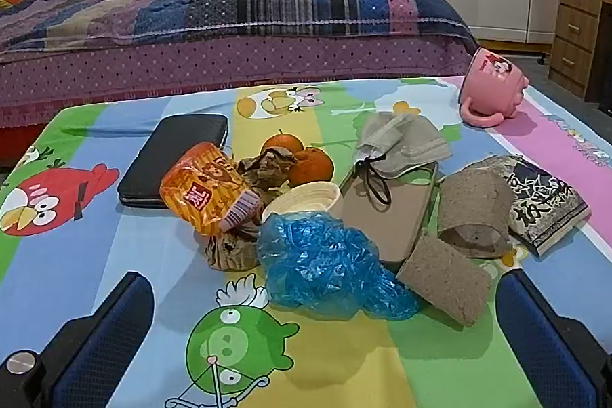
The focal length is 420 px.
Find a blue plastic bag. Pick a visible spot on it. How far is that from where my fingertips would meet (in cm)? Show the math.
Where the fingertips would meet: pixel (320, 268), depth: about 13.1 cm
Blue plastic bag: pixel (320, 264), depth: about 22.5 cm
Ahead = object depth - fingertip depth = 22.5 - 13.1 = 9.4 cm
Right of the fingertips: about 0.0 cm
Down from the fingertips: about 2.3 cm
Straight-line distance = sqrt(ahead^2 + right^2 + down^2) = sqrt(9.4^2 + 0.0^2 + 2.3^2) = 9.7 cm
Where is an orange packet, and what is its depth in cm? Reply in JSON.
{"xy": [203, 188], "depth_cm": 26.5}
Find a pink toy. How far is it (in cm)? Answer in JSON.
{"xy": [493, 89], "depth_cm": 46.1}
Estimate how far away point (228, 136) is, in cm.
44.9
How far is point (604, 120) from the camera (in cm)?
172.2
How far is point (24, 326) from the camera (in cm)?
21.5
